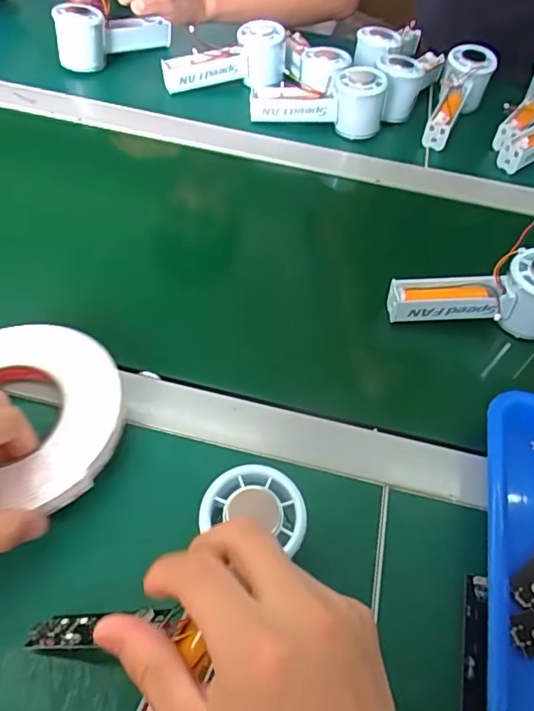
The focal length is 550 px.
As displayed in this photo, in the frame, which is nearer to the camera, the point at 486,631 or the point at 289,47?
the point at 486,631

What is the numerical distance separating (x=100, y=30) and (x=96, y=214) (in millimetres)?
571

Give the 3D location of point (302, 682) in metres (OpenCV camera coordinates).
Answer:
(0.012, 0.113, 0.190)

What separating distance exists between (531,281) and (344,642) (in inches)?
13.65

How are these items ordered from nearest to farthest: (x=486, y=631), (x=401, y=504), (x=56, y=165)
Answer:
(x=486, y=631)
(x=401, y=504)
(x=56, y=165)

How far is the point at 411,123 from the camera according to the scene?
71.2 cm

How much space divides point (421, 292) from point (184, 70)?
41.6cm

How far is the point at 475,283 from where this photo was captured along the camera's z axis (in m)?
0.468

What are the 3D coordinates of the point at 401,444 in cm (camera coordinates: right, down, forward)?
(9.9, 6.5, 40.2)

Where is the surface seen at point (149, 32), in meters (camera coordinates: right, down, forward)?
(-0.155, -0.424, 0.719)

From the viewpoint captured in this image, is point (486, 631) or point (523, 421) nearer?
point (486, 631)

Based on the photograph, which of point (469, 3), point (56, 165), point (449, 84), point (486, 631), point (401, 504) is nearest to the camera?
point (486, 631)

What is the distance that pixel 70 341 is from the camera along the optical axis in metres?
0.415

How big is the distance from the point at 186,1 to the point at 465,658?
0.717 metres

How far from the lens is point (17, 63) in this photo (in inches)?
26.57

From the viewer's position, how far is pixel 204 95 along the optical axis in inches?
27.15

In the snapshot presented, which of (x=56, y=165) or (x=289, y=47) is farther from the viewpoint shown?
(x=56, y=165)

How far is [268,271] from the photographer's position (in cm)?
127.4

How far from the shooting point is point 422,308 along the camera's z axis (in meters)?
0.462

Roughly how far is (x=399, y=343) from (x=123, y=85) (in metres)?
0.468

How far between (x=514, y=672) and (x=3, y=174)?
3.716ft

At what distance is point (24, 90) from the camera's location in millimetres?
641

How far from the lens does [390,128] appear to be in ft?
2.228
